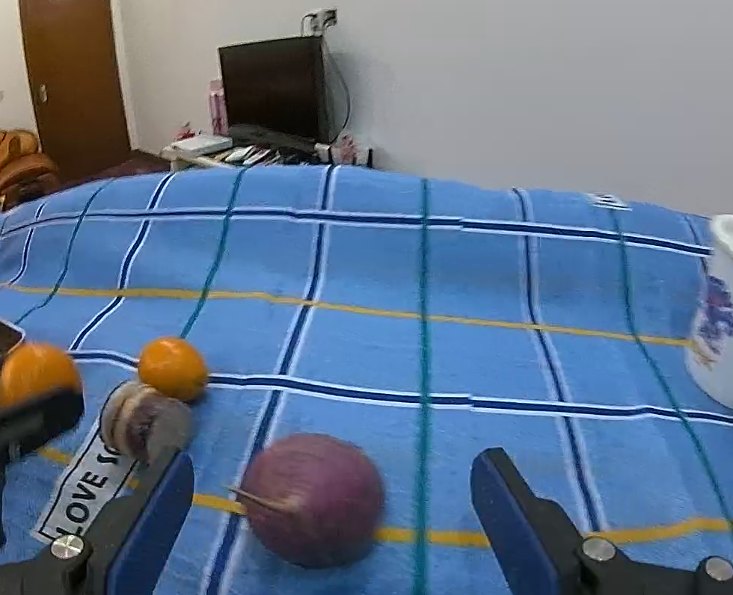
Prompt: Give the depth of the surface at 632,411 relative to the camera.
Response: approx. 21.8 centimeters

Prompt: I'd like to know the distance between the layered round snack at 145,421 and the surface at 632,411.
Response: approx. 24.7 centimeters

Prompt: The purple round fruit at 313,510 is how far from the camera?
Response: approx. 13.3 centimeters

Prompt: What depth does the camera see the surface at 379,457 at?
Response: approx. 20.0 centimeters

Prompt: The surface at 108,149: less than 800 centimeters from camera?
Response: yes

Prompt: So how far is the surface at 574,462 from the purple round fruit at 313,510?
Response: approx. 13.1 centimeters

